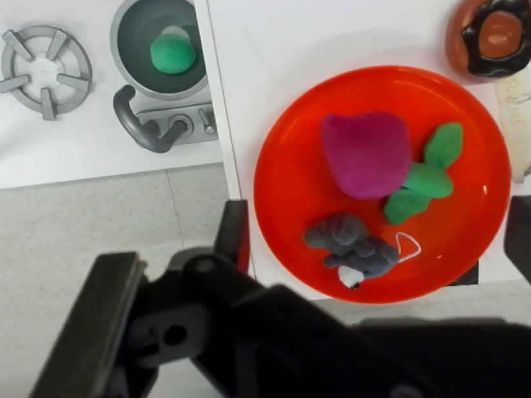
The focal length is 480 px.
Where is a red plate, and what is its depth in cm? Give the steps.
Pixel: (298, 196)
Endpoints: (259, 225), (504, 144)
Apparent size = √((504 − 259)² + (225 − 144)²) = 258 px
Real size ≈ 18.4 cm
Distance = focal length × real size / apparent size = 480 × 18.4 / 258 = 34.2 cm
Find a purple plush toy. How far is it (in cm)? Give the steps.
Pixel: (367, 147)
Endpoints: (364, 113), (369, 198)
Apparent size = √((369 − 364)² + (198 − 113)²) = 85 px
Real size ≈ 5.8 cm
Distance = focal length × real size / apparent size = 480 × 5.8 / 85 = 32.8 cm
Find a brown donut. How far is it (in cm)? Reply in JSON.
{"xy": [494, 29], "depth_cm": 30.3}
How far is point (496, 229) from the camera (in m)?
0.348
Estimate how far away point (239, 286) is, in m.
0.106
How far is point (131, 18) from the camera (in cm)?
68.5
